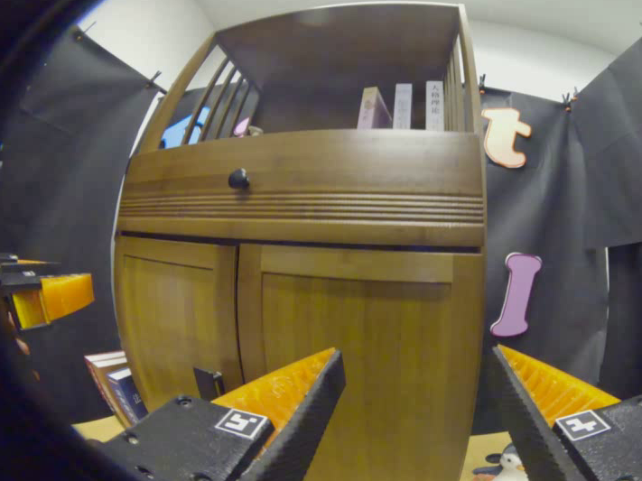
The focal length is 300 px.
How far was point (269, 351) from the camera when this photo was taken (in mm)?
335

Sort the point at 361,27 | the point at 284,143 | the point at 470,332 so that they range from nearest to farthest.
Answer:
the point at 470,332 → the point at 284,143 → the point at 361,27

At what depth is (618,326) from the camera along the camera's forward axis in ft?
1.596

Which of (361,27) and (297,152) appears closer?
(297,152)

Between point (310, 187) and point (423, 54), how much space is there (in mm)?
580

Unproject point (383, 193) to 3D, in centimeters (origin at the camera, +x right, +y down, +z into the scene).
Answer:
(6.8, -5.9, 31.2)

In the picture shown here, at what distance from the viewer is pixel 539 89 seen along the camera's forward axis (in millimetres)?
894

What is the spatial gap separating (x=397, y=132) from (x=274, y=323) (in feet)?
0.981

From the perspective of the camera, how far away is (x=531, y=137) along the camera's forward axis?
32.10 inches

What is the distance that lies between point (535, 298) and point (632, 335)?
36.6 cm

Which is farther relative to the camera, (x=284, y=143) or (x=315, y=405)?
(x=284, y=143)

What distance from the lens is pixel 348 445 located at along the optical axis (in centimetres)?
29.5

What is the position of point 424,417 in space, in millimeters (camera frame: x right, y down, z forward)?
(102, 240, 268)

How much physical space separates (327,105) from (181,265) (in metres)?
0.706

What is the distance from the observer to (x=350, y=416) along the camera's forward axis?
297mm

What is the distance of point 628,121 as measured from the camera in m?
0.425

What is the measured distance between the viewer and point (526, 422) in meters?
0.062
